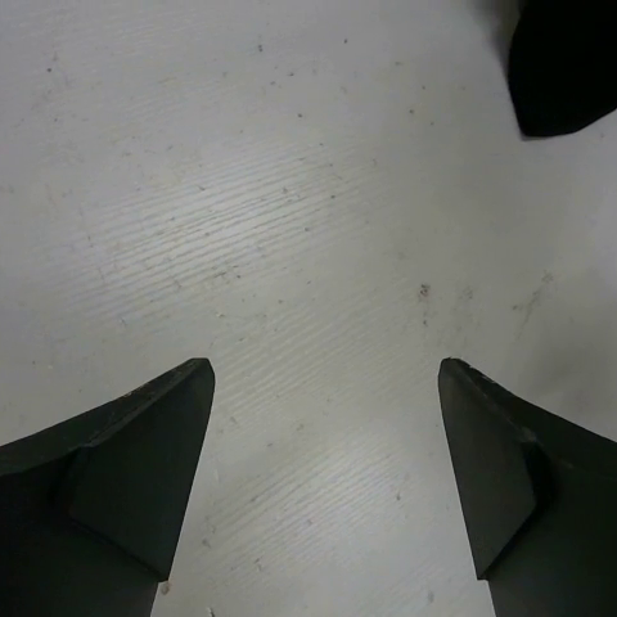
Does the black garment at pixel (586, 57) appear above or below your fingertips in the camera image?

Above

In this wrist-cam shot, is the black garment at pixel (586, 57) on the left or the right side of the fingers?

Right

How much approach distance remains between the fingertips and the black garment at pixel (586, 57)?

25.8 cm

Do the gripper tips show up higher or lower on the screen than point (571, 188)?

Lower

